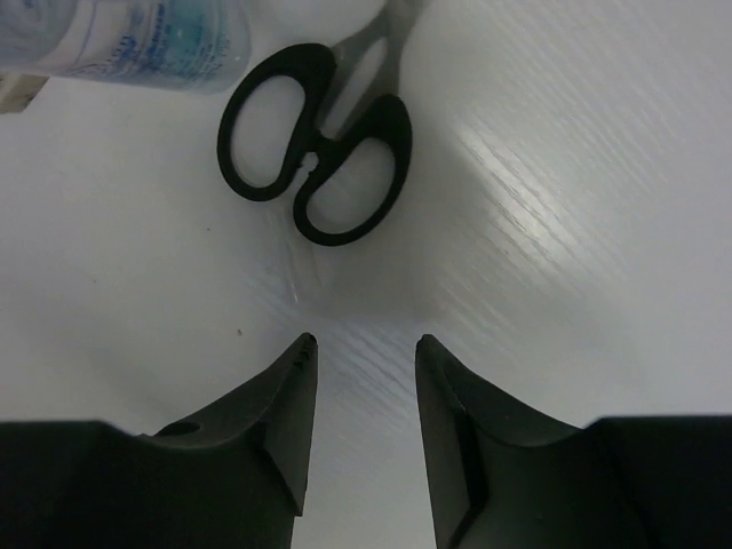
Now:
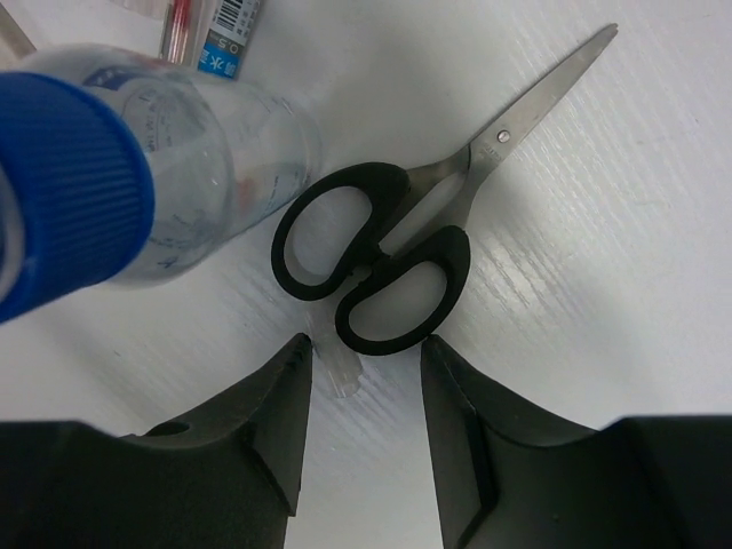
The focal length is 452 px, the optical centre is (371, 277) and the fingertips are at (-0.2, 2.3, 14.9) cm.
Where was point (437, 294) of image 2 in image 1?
[386, 173]
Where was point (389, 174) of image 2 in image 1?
[315, 54]
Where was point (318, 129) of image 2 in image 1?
[247, 14]
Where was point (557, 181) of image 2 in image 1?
[486, 17]
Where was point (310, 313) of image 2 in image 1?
[269, 213]
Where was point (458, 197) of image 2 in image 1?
[386, 62]
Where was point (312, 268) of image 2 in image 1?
[262, 168]
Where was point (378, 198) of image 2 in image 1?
[308, 81]
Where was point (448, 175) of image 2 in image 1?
[374, 42]
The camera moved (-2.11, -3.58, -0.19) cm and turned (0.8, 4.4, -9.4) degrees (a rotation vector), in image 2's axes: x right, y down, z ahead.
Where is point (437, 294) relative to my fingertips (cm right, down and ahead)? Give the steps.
In image 1: (386, 173)
Lens distortion: small
Without the rotation = (386, 173) rotated by (-0.8, -4.4, 9.4) degrees = (368, 181)
Shift in y = 181 − 294 = -113 px
Pixels from centre = 181 − 277 = -96 px
Depth = (focal length × move down − pixels from centre × move ahead) ÷ shift = (452 × (-3.58) − (-96) × (-0.19)) ÷ (-113) = (-1618.16 − 18.24) ÷ (-113) = -1636.4 ÷ (-113) = 14.5 cm
Right of the camera = (x − centre x) × depth ÷ focal length = (437 − 371) × 14.5 ÷ 452 = 2.1 cm
Down from the camera = (y − centre y) × depth ÷ focal length = (294 − 277) × 14.5 ÷ 452 = 0.5 cm
From the fingertips = (right, down, depth) − fingertips = (2.1, 0.5, 14.5) − (-0.2, 2.3, 14.9) = (2.3, -1.8, -0.4) cm
Between the fingers? maybe
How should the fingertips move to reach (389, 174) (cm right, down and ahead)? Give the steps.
In image 1: (315, 54)
Lens distortion: small
Without the rotation = (315, 54) rotated by (-0.8, -4.4, 9.4) degrees = (317, 51)
Shift in y = 51 − 174 = -123 px
Pixels from centre = 51 − 277 = -226 px
Depth = (focal length × move down − pixels from centre × move ahead) ÷ shift = (452 × (-3.58) − (-226) × (-0.19)) ÷ (-123) = (-1618.16 − 42.94) ÷ (-123) = -1661.1 ÷ (-123) = 13.5 cm
Right of the camera = (x − centre x) × depth ÷ focal length = (389 − 371) × 13.5 ÷ 452 = 0.5 cm
Down from the camera = (y − centre y) × depth ÷ focal length = (174 − 277) × 13.5 ÷ 452 = -3.1 cm
From the fingertips = (right, down, depth) − fingertips = (0.5, -3.1, 13.5) − (-0.2, 2.3, 14.9) = (0.7, -5.4, -1.4) cm
Between the fingers? no
